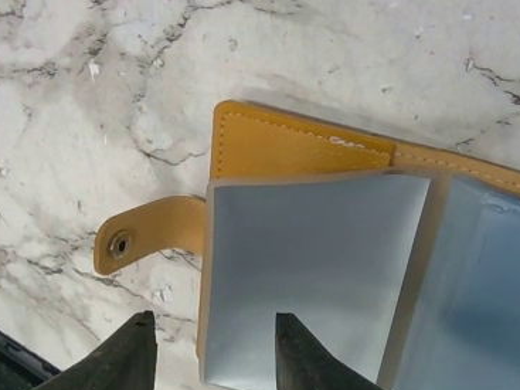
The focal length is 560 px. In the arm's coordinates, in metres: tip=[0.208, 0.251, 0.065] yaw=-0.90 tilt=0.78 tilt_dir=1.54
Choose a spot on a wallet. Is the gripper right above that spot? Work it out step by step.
Wallet: pixel (478, 285)
Where the gripper would land: (262, 295)
Error right in the picture ≈ 0.054 m
Error up in the picture ≈ 0.011 m
Picture right, in the arm's axes = (cos(yaw), sin(yaw)) = (cos(-0.90), sin(-0.90)) = (0.622, -0.783)
Picture up, in the arm's axes = (-sin(yaw), cos(yaw)) = (0.783, 0.622)
Move = error right × picture right + error up × picture up = 0.054 × (0.622, -0.783) + 0.011 × (0.783, 0.622) = (0.042, -0.035) m
New position = tip + move = (0.208, 0.251) + (0.042, -0.035) = (0.250, 0.216) m
Distance to move = √(0.042² + (-0.035)²) = 0.055 m
Lined up (within 0.02 m)? 0.055 ≥ 0.02, so no
